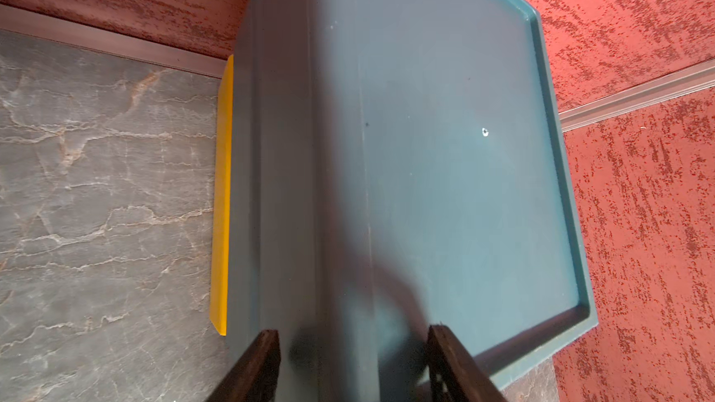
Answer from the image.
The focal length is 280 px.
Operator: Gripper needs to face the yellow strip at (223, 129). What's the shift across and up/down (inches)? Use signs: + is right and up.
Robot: -4.3, 0.8
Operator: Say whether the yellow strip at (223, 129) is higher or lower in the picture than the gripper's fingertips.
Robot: higher
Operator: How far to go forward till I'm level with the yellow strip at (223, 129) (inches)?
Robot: 6.6
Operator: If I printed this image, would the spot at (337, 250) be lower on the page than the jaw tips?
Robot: no
